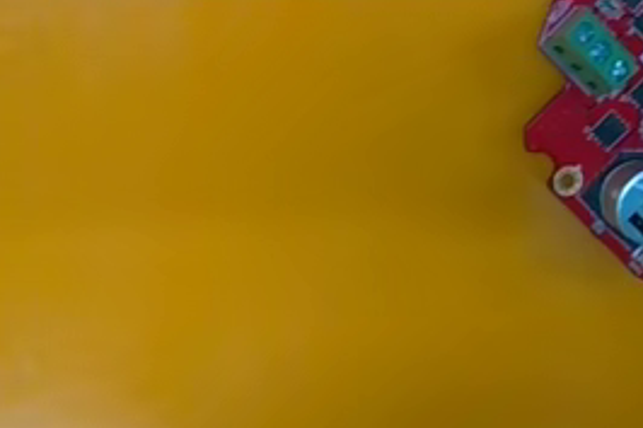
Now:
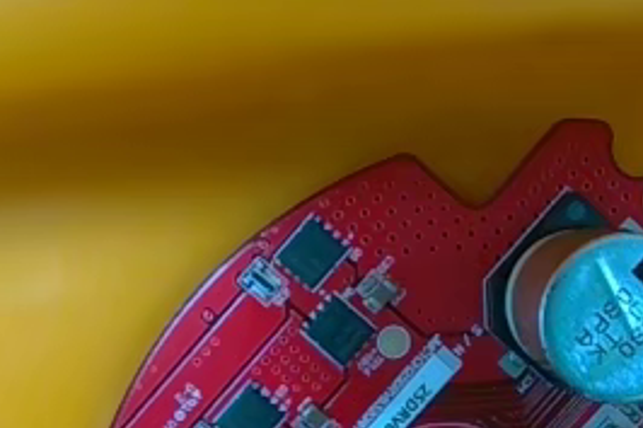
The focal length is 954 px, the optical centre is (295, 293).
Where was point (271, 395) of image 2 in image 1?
out of view
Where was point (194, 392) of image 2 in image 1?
out of view
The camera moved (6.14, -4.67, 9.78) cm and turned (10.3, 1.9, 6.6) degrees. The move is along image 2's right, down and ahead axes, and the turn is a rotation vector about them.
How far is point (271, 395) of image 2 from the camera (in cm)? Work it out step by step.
Same point in image 1: out of view, so can't triangulate
Estimated depth ≈ 10.4 cm
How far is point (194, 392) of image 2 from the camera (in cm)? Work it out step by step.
Same point in image 1: out of view, so can't triangulate
Estimated depth ≈ 10.4 cm
